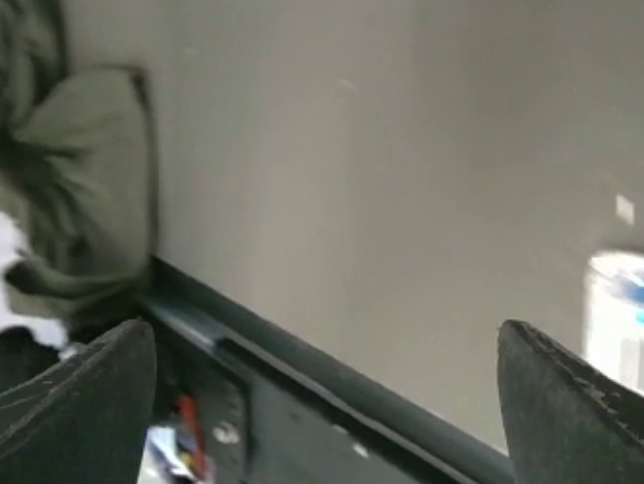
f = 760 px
1. What's the as-the-crow-flies distance from point (124,192) to point (134,407), in centimeters? No need to be exact.
Approx. 41 cm.
2. Is point (581,155) nearer the camera than point (124,192), or is it the reverse?
Point (581,155).
3. Point (134,407) — depth, in centimeters? No need to be exact.
Approx. 13 cm.
4. Range to point (242,273), in centimeters? No need to be exact.
Approx. 45 cm.
5. Could you estimate how far point (641,384) is from the camera, in centimeters? No need to be exact.
Approx. 24 cm.
6. Quick one: depth of point (80,18), in centimeters? No need to be exact.
Approx. 54 cm.
7. Distance between point (242,273) and point (641,384) please
I need it in centimeters. No need to be exact.
Approx. 26 cm.
8. Compute the depth of point (87,442) in camera coordinates. I need it in centimeters. No need to be exact.
Approx. 11 cm.
